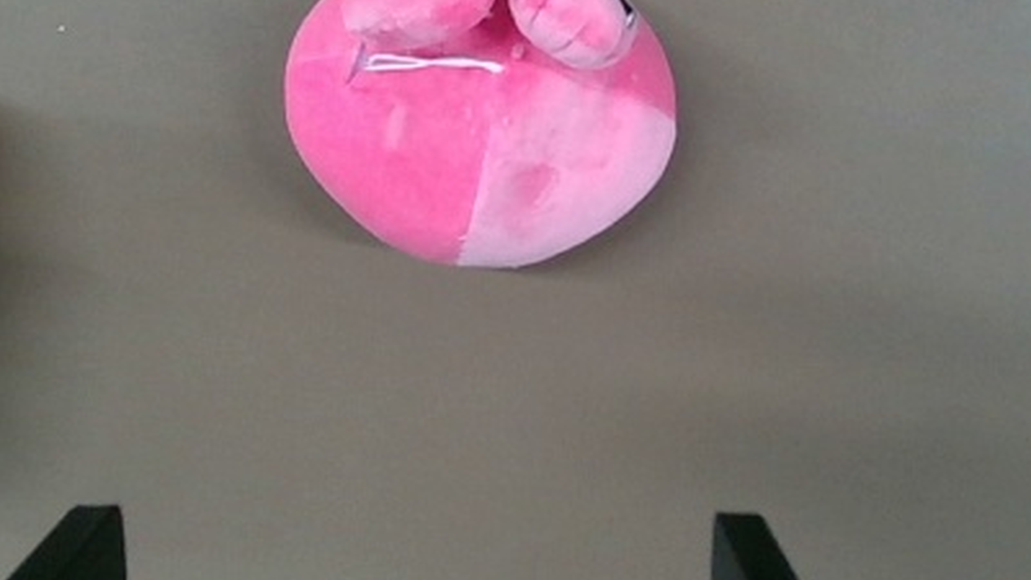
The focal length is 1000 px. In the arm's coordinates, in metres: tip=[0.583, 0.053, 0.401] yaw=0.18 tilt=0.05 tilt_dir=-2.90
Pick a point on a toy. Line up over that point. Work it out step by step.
Toy: pixel (483, 104)
Going straight down, the gripper lands at: (499, 232)
Offset right in the image ~ -0.005 m
Offset up in the image ~ 0.058 m
Image right, in the arm's axes = (cos(yaw), sin(yaw)) = (cos(0.18), sin(0.18)) = (0.984, 0.179)
Image up, in the arm's axes = (-sin(yaw), cos(yaw)) = (-0.179, 0.984)
Move = offset right * image right + offset up * image up = -0.005 * (0.984, 0.179) + 0.058 * (-0.179, 0.984) = (-0.015, 0.056) m
Target = tip + move = (0.583, 0.053) + (-0.015, 0.056) = (0.568, 0.109) m
Length of the move = sqrt((-0.015)**2 + 0.056**2) = 0.058 m
Lined up before the move (within 0.02 m)? 0.058 >= 0.02, so no
